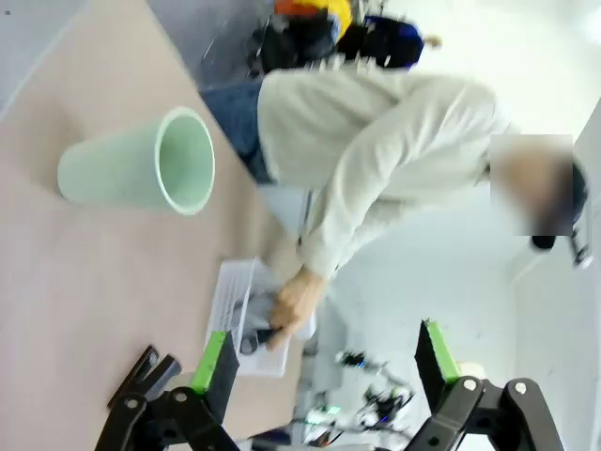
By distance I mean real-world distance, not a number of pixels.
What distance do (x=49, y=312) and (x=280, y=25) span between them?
2.61m

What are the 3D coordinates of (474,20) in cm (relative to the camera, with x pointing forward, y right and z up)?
(307.9, 198.5, 262.7)

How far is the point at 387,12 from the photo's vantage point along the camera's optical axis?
348.2 centimetres

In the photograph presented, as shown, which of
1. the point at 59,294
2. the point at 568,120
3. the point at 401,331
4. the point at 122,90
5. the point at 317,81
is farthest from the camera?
the point at 401,331

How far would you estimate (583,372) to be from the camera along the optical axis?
1.71 meters

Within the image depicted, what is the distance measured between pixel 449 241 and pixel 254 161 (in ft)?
10.34

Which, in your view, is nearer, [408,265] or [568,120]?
[568,120]

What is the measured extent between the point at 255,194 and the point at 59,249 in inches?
21.13

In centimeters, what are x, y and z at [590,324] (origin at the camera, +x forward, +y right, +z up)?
(174.9, 199.4, -58.4)

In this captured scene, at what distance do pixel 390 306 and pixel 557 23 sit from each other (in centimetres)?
414.5

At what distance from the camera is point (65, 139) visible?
11.50 inches

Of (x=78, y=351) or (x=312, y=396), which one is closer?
(x=78, y=351)

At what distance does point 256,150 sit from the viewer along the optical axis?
81.8 centimetres

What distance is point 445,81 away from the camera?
621mm

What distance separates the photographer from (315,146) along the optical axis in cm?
76.8

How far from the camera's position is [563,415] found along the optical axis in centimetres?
183.3

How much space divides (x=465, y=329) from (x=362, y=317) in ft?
3.96

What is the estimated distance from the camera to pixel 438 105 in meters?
0.61

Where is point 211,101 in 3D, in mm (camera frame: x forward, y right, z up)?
(762, -234, 345)

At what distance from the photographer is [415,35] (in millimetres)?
2456

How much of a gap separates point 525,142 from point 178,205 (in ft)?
2.71

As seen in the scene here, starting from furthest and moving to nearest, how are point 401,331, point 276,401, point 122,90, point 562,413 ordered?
1. point 401,331
2. point 562,413
3. point 276,401
4. point 122,90
